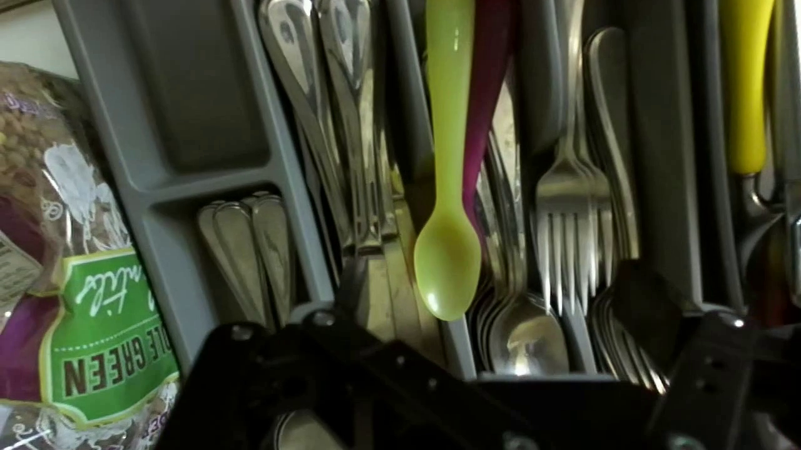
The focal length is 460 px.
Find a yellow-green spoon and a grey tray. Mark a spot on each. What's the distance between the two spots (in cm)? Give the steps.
Yellow-green spoon: at (446, 247), depth: about 22.2 cm
Grey tray: at (171, 61), depth: about 22.0 cm
Offset in the image plane: about 16.0 cm
Depth offset = 22.2 - 22.0 = 0.2 cm
Straight-line distance = sqrt(offset in the image plane^2 + depth offset^2) = sqrt(16.0^2 + 0.2^2) = 16.0 cm
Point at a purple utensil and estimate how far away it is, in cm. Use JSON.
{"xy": [496, 24], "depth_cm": 20.9}
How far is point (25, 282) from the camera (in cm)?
19.0
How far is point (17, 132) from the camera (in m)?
0.162
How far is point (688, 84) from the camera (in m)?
0.206
